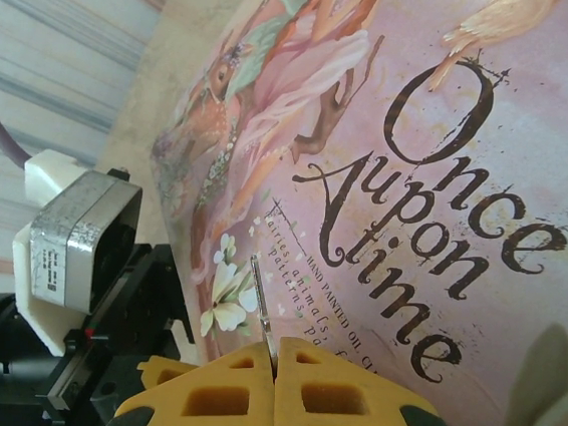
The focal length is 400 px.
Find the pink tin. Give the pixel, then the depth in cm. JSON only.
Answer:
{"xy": [438, 130], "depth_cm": 9.5}

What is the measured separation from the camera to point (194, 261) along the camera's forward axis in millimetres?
159

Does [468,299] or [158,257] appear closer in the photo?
[468,299]

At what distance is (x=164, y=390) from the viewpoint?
0.069 m

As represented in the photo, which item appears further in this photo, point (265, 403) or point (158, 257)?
point (158, 257)

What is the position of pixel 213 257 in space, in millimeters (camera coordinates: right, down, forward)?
(-27, 17, 150)

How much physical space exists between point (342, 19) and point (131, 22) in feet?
2.055

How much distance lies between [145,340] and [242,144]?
0.331ft

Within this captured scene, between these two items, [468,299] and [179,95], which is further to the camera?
[179,95]

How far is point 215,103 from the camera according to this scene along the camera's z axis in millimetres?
182

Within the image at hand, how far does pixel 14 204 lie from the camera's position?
0.651m

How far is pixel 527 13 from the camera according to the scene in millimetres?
86

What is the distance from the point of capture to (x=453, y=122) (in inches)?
3.62

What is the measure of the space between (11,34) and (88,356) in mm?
607

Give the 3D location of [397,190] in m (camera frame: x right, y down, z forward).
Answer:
(0.028, -0.005, 0.098)

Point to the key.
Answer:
(261, 301)

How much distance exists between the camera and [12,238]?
2.197 ft

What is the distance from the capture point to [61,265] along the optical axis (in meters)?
0.134

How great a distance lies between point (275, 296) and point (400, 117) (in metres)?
0.062
